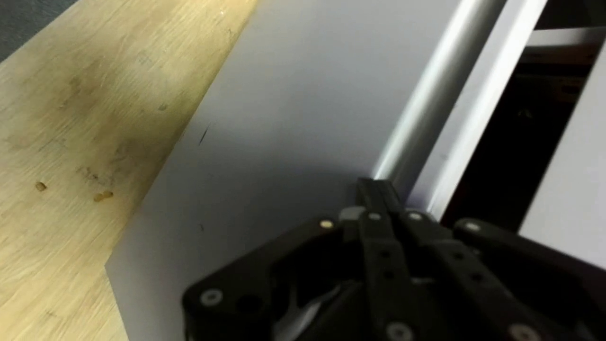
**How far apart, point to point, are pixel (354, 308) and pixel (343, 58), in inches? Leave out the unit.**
6.9

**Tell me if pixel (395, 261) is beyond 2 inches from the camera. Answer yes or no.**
Yes

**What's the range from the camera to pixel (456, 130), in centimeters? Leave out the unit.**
16.5

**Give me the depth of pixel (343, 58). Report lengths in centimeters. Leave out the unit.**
22.5

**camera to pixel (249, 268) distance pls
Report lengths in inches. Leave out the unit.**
3.9

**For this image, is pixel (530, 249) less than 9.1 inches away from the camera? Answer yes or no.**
Yes

